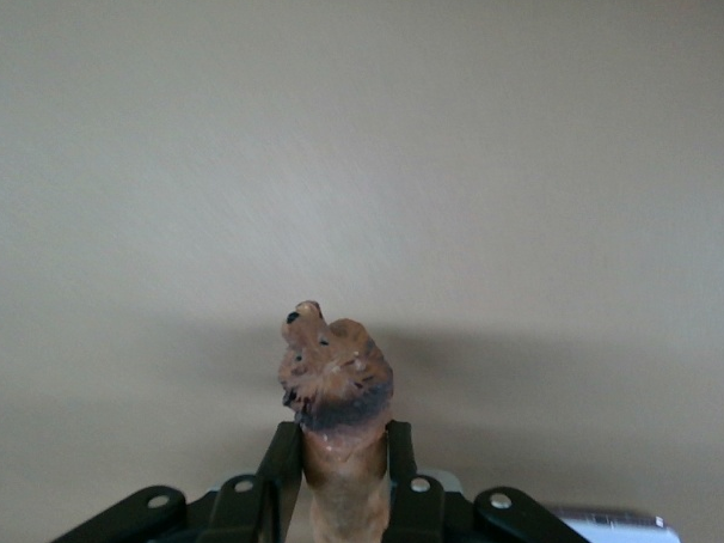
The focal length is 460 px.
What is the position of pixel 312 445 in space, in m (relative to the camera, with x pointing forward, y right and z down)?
(0.141, -0.015, 0.053)

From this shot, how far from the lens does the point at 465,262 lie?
22.8cm

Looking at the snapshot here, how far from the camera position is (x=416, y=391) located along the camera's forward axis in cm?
22.6

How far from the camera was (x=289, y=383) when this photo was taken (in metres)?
0.136

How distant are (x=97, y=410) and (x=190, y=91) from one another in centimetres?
16.2

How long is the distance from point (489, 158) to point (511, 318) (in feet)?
0.263

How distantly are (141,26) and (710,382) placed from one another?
1.095 feet

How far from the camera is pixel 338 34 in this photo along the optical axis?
229mm

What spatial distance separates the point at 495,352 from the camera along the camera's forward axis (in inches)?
8.94

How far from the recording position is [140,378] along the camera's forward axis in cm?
22.6

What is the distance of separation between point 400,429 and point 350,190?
120 millimetres

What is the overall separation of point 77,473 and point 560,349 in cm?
24.4

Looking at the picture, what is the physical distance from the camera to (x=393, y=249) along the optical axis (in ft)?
0.746

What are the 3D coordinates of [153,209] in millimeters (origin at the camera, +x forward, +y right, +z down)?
(227, -102, -30)

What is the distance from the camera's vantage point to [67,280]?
226 mm

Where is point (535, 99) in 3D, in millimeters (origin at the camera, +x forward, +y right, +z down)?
(229, 87, -86)

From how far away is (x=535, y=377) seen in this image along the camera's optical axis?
22.7cm

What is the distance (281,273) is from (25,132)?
142 millimetres
